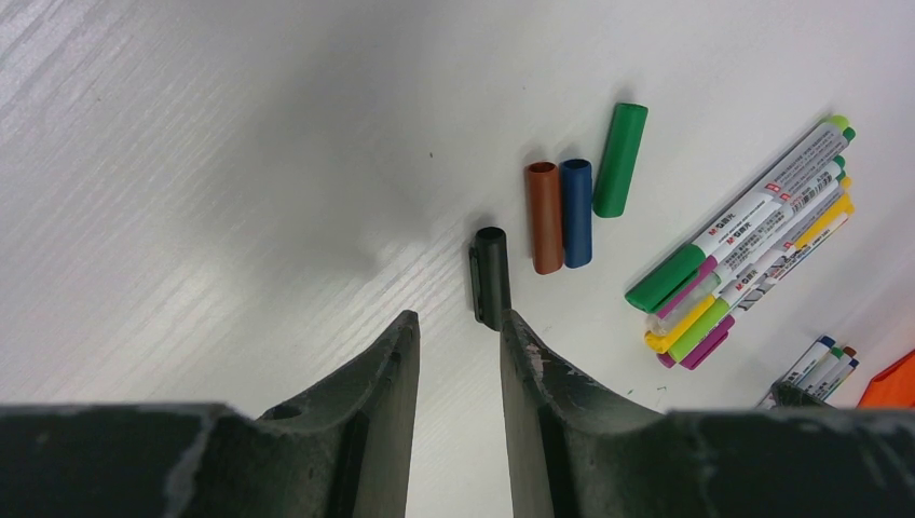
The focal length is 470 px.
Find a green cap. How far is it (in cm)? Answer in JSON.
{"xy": [630, 113], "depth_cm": 16.5}
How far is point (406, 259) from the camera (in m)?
0.160
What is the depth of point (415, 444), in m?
0.207
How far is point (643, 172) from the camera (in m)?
0.192
